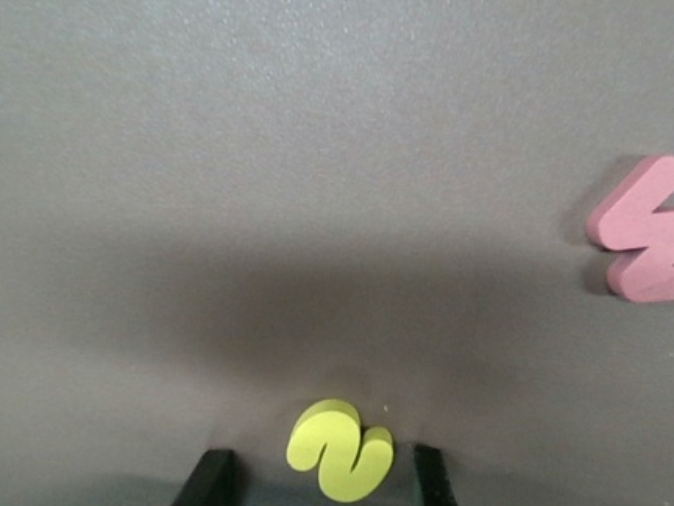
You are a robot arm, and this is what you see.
[request] What's the depth to the spot at (671, 177) in meters? Leave out the unit.
[reply] 0.132
[request] In this picture, how far from the camera is the spot at (637, 341) in meters? Leave out the unit.
[reply] 0.148
[request] please estimate depth for the spot at (125, 46)
Answer in meters. Leave out the unit.
[reply] 0.138
